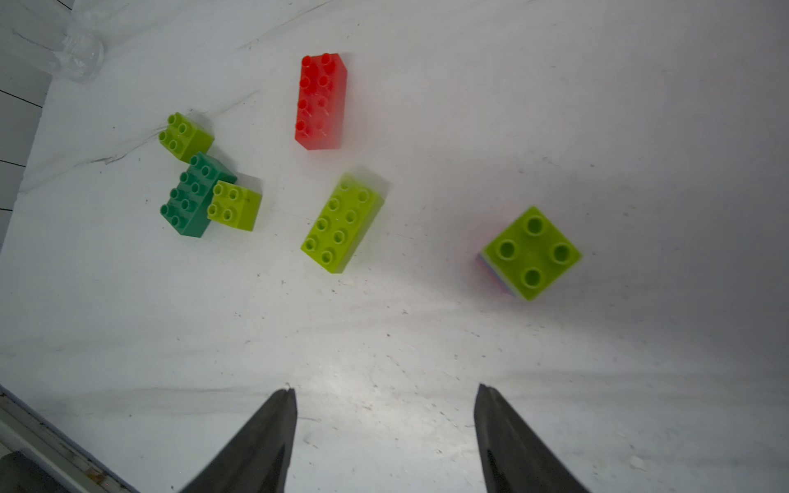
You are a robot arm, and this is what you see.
If a robot asked for the item further left, in the camera's view, chose wrongly, which did it take, the dark-green two-by-four brick at (194,196) or the red two-by-four brick at (321,100)?
Answer: the red two-by-four brick
If someone behind the camera can't find the dark-green two-by-four brick at (194,196), should I say check to the left or right of the red two-by-four brick at (321,100)?
Answer: left
